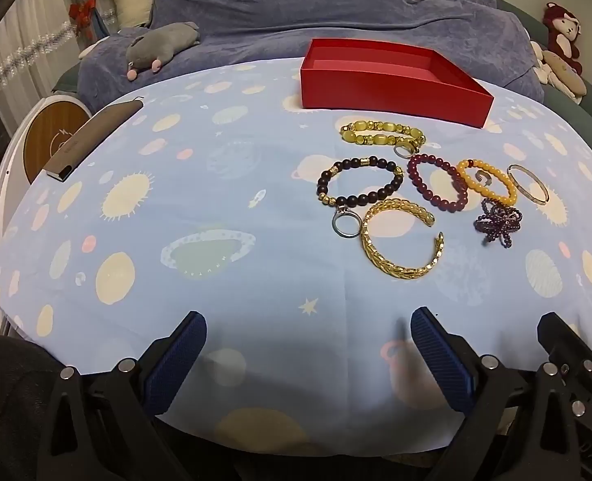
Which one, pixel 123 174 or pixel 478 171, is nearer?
pixel 478 171

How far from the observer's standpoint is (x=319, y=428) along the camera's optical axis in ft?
0.321

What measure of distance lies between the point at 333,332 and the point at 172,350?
3.19 inches

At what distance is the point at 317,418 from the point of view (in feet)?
0.331

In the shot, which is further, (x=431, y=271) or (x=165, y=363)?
(x=431, y=271)

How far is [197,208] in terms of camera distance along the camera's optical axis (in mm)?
190

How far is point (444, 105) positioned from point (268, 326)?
0.972 feet

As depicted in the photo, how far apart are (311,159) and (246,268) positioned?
0.363 ft

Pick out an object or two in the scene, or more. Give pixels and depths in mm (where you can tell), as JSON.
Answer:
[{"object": "gold cuff", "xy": [402, 241], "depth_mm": 154}, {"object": "yellow-green bracelet", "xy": [382, 133]}, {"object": "round wooden disc", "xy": [45, 135]}, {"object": "brown case", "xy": [92, 135]}, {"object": "amber bracelet", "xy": [488, 180]}, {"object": "maroon bracelet", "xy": [437, 182]}]

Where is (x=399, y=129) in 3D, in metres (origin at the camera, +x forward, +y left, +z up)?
(0.227, -0.107, 0.116)

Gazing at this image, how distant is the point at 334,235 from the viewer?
16.2cm

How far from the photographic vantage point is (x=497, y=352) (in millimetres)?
104

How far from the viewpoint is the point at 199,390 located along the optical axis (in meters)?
0.113

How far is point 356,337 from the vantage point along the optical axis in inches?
4.86

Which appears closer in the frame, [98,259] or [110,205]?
[98,259]

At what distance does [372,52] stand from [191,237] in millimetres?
456

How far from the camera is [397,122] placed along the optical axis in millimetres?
240

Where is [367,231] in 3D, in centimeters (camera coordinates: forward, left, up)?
(16.1, -4.7, 0.6)
